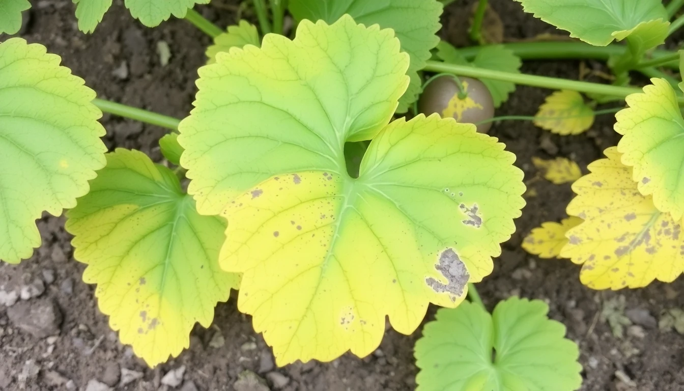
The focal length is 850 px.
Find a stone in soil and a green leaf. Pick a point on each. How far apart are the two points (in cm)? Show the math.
Stone in soil: at (36, 317), depth ≈ 50.7 cm
Green leaf: at (329, 213), depth ≈ 43.4 cm
Offset in the image plane ≈ 18.7 cm
Depth offset = 50.7 - 43.4 = 7.3 cm
Distance = sqrt(offset in the image plane^2 + depth offset^2) = sqrt(18.7^2 + 7.3^2) = 20.1 cm
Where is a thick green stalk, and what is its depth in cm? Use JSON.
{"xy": [137, 114], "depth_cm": 49.2}
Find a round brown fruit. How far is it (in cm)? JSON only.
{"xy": [456, 105], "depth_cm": 52.5}
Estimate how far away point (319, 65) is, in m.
0.441
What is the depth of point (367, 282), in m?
0.427
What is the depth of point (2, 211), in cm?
43.1
